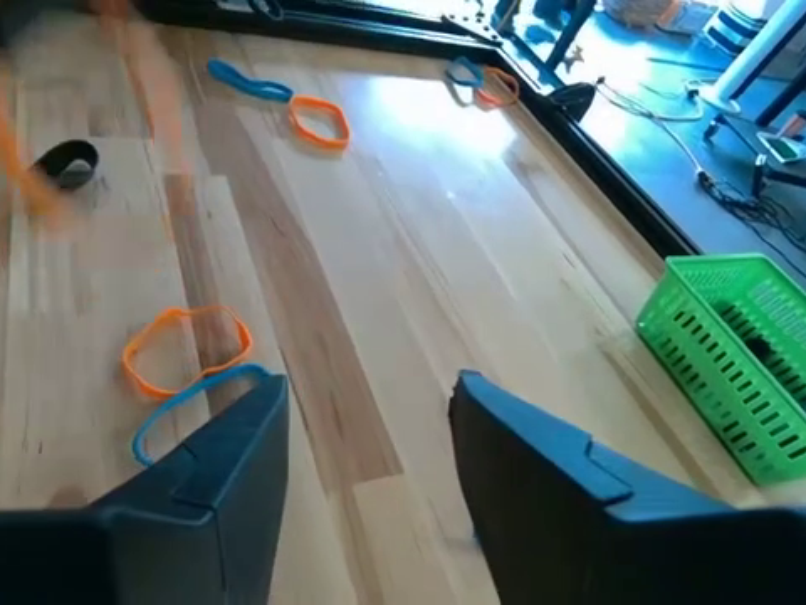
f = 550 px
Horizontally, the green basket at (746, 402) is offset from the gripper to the right.
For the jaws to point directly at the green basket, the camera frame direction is down.
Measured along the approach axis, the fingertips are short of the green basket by 18.4 centimeters.
